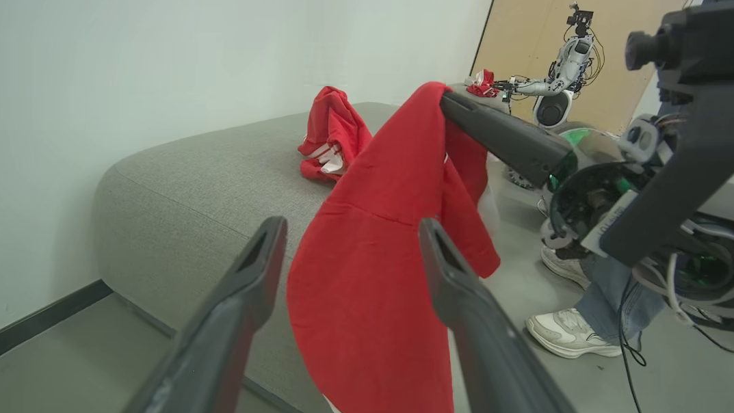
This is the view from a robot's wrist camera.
how much behind point (189, 161) is point (590, 57)
I need it in cm.
approximately 104.9cm
Find which of point (105, 292) and point (22, 149) lies farther from the camera.
point (105, 292)
Find the depth of point (106, 317). I need it in cm.
approximately 60.4cm
is the camera less than 110cm away from point (27, 263)
Yes or no?
yes
Give me the depth of point (368, 42). I need it in cm.
approximately 127.7cm
How far off is point (106, 317) from point (22, 149)? I need it in cm.
approximately 34.2cm
Checking: how far is point (189, 161) from point (590, 57)? I need it in cm.
approximately 179.2cm
Using depth, how far is point (27, 263) from point (368, 42)? I need it in cm.
approximately 120.4cm
